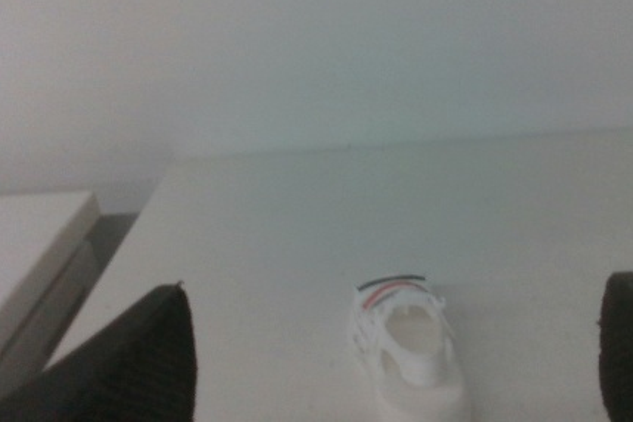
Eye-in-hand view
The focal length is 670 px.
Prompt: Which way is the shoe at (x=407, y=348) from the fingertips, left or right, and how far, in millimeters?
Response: right 12 mm

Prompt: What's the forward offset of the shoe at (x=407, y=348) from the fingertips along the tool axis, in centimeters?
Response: about 18.1 cm

